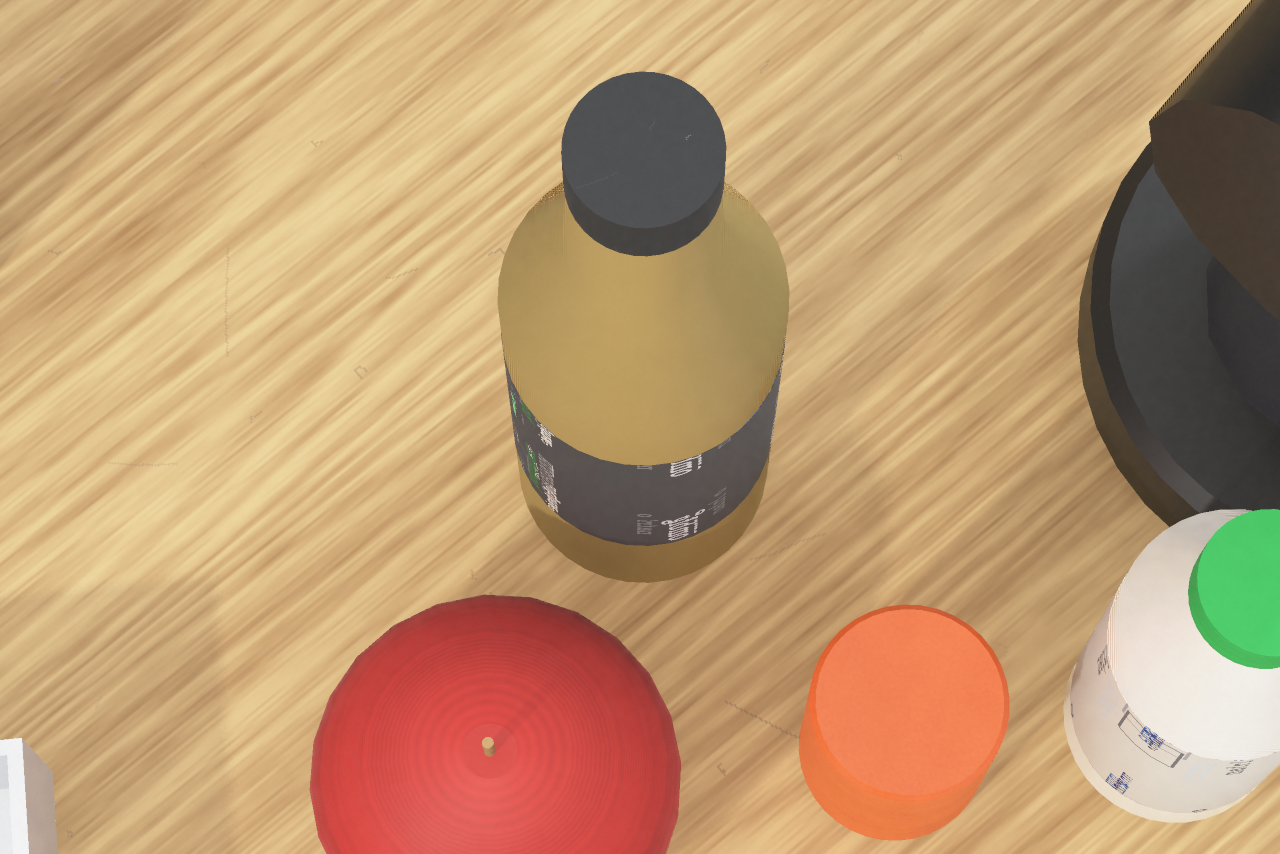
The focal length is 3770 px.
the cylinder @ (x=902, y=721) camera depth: 83.0 cm
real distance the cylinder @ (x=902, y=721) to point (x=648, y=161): 19.4 cm
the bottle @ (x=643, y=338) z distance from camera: 73.7 cm
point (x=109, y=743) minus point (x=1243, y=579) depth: 14.0 cm
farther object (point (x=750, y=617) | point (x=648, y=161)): point (x=750, y=617)
